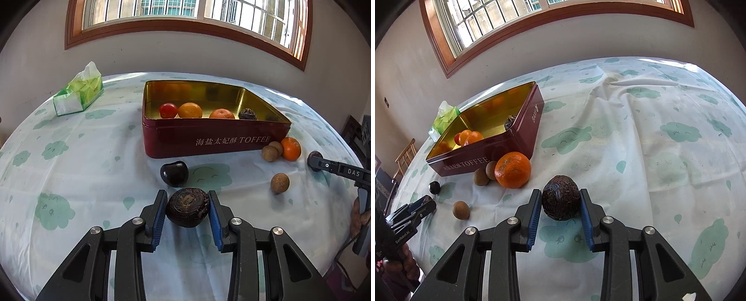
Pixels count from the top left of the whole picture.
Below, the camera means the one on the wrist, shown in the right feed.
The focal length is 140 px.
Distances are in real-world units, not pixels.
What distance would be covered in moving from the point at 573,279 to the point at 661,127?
0.651 feet

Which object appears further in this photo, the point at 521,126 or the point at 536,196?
the point at 521,126

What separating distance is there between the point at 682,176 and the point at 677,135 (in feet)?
0.214

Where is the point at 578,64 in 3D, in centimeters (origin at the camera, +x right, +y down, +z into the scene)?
(7.1, -34.4, 44.7)

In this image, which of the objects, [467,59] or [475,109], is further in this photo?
[467,59]

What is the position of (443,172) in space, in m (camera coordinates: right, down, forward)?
(-0.229, 0.029, 0.210)

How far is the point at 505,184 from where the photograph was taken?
142 millimetres

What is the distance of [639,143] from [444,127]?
21.55 inches

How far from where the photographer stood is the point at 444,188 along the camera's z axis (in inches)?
7.68

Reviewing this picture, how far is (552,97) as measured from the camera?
0.959 ft

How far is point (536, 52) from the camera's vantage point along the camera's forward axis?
55.1 cm

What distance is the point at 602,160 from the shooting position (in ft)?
0.479

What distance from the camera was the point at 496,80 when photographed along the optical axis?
2.250 ft

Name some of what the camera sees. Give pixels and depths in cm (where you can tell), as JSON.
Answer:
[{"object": "tablecloth", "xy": [653, 139], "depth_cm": 14.6}, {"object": "wooden chair", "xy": [405, 155]}]

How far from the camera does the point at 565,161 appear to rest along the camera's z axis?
159 mm

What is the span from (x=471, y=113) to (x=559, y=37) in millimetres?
521

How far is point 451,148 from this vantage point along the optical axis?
0.274m

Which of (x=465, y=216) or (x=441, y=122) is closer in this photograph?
(x=465, y=216)
